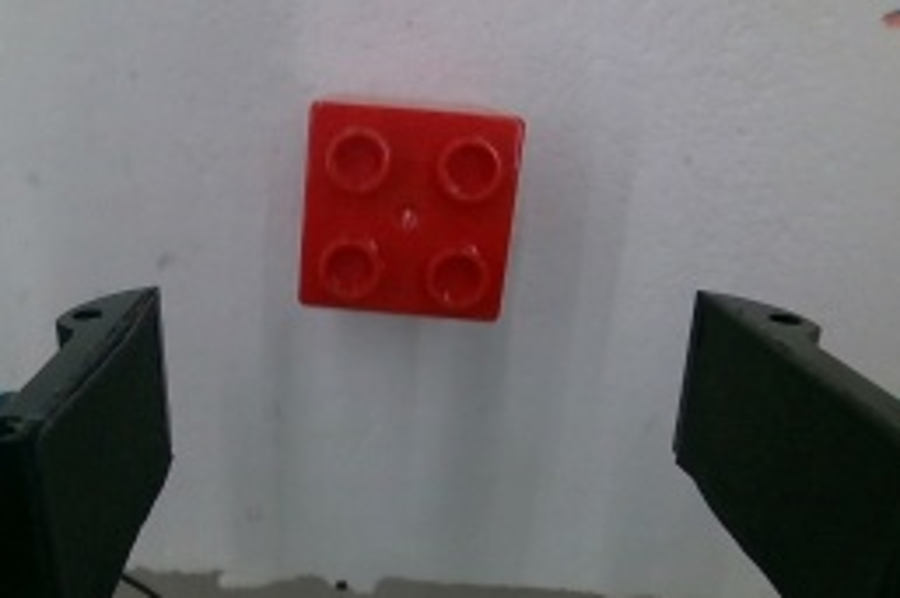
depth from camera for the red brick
11 centimetres.
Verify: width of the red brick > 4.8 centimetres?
No.
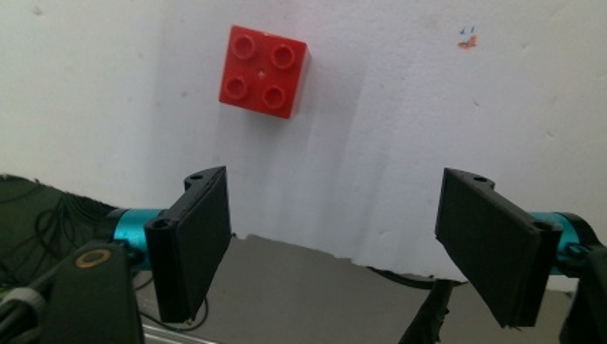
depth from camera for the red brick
13 centimetres.
